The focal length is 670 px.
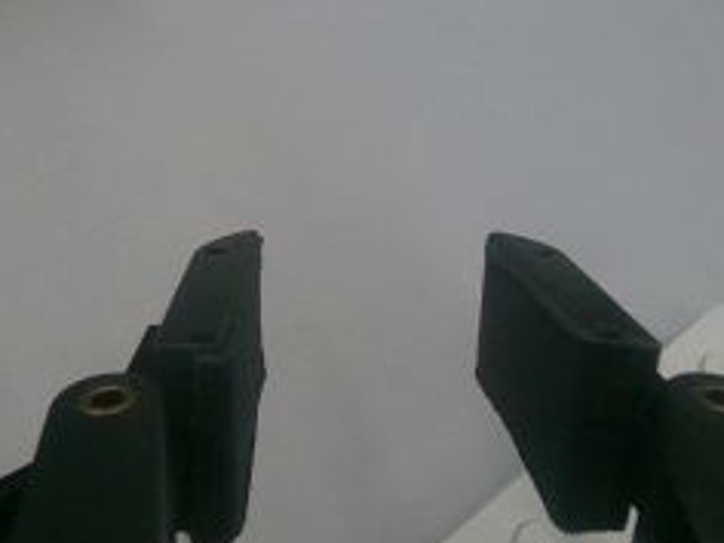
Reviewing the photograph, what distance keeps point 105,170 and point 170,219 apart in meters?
0.036

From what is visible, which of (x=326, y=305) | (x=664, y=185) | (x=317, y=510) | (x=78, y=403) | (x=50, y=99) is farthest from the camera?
(x=664, y=185)

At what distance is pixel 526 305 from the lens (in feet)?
0.295

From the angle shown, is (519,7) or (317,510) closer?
(317,510)

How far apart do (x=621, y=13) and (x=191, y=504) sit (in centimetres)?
36.6

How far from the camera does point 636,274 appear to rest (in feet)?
0.891

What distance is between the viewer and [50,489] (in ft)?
0.185

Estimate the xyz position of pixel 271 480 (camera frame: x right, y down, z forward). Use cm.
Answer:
(-2.8, 6.4, 20.6)

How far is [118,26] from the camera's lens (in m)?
0.298

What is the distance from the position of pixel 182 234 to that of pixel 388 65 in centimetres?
13.3

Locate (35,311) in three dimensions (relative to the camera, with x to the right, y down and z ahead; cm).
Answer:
(-11.2, 1.4, 22.0)

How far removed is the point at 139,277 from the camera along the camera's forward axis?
23.3cm

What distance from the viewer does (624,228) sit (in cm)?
28.3

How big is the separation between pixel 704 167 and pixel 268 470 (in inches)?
9.23

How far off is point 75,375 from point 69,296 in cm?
3.0

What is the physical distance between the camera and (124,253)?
0.238m

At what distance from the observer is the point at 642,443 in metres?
0.078

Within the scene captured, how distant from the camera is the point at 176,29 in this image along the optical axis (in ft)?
0.995

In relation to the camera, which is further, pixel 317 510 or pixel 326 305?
pixel 326 305

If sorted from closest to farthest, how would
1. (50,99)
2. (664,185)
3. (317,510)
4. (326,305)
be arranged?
(317,510), (326,305), (50,99), (664,185)

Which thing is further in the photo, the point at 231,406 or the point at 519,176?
the point at 519,176

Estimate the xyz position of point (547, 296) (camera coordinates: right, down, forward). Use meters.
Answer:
(0.023, 0.003, 0.087)

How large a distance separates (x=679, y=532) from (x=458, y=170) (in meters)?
0.226
